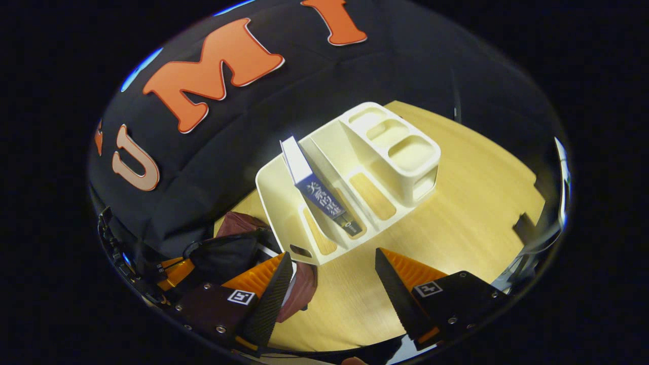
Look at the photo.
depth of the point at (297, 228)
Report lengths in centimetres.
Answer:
about 40.1 cm
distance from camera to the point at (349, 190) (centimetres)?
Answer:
about 42.4 cm
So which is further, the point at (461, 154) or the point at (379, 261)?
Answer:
the point at (461, 154)
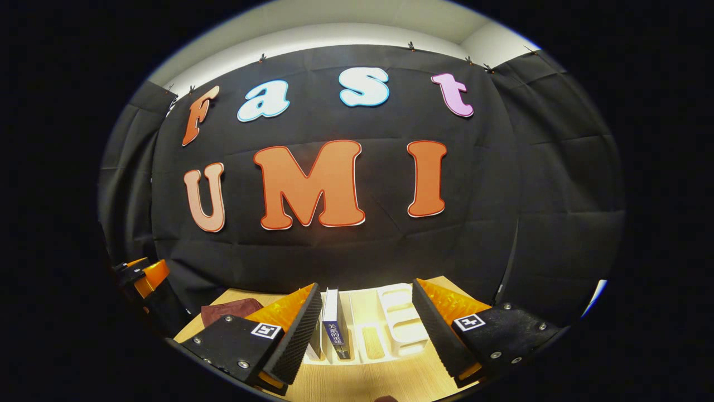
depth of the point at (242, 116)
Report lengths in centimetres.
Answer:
about 60.4 cm
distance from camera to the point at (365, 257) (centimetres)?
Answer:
about 69.6 cm
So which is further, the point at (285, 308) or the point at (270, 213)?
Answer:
the point at (270, 213)
